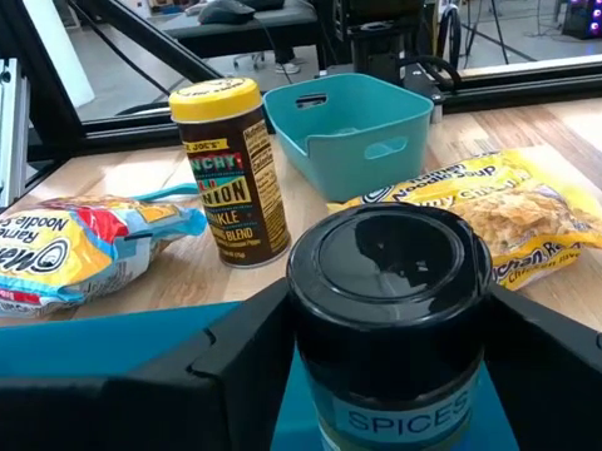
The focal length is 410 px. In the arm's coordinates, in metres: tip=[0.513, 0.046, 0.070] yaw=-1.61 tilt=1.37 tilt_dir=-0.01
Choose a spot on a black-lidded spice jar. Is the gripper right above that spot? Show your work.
Black-lidded spice jar: pixel (390, 318)
Where the gripper would land: (388, 296)
Gap right in the image ~ -0.001 m
Gap up in the image ~ -0.027 m
Image right, in the arm's axes = (cos(yaw), sin(yaw)) = (cos(-1.61), sin(-1.61)) = (-0.039, -0.999)
Image up, in the arm's axes = (-sin(yaw), cos(yaw)) = (0.999, -0.039)
Move = gap right * image right + gap up * image up = -0.001 * (-0.039, -0.999) + (-0.027) * (0.999, -0.039) = (-0.027, 0.002) m
Target = tip + move = (0.513, 0.046) + (-0.027, 0.002) = (0.486, 0.048) m
Distance to move = sqrt((-0.027)**2 + 0.002**2) = 0.027 m
Lined up (within 0.02 m)? 0.027 >= 0.02, so no
